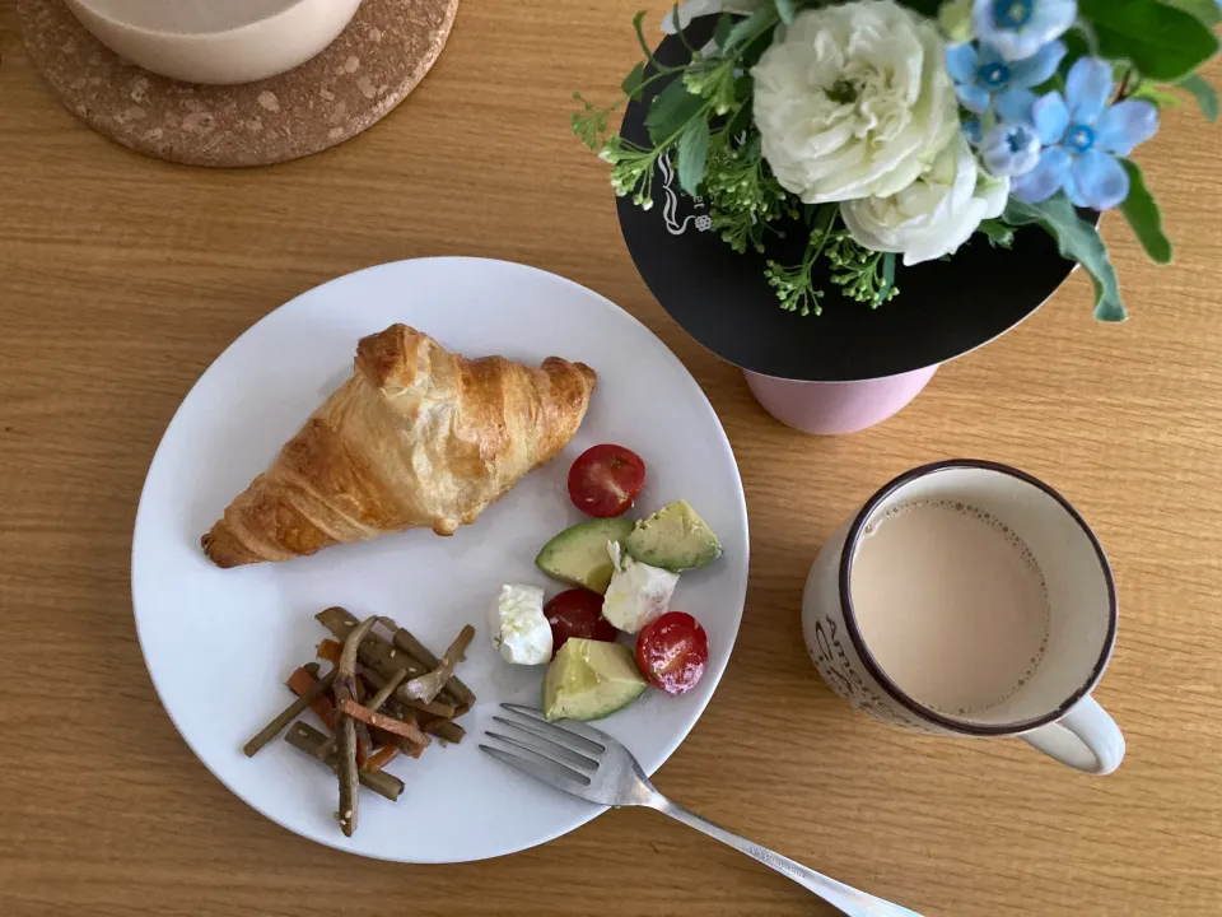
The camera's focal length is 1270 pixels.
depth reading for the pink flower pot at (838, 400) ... 472 mm.
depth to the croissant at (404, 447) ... 486 mm.
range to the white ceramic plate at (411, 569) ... 502 mm.
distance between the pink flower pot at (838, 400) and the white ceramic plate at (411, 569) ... 179 mm.
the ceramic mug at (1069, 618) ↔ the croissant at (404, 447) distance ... 249 mm.
